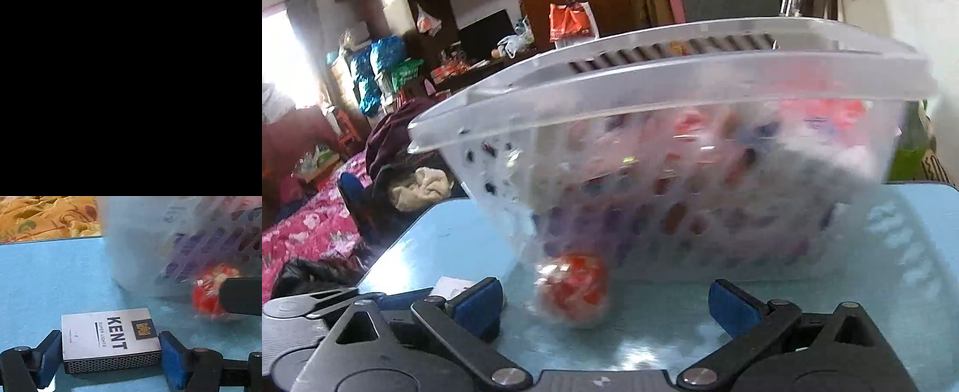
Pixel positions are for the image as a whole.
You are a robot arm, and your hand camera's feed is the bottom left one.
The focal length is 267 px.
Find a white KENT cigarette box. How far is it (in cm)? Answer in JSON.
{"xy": [111, 338], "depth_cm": 14.4}
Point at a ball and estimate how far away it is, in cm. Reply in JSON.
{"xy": [209, 295], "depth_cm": 17.1}
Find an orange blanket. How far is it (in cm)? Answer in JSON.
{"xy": [29, 217], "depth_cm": 94.3}
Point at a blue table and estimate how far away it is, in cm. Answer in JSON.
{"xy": [4, 281], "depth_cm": 22.5}
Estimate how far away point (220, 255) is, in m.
0.188
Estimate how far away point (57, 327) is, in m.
0.184
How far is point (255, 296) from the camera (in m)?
0.119
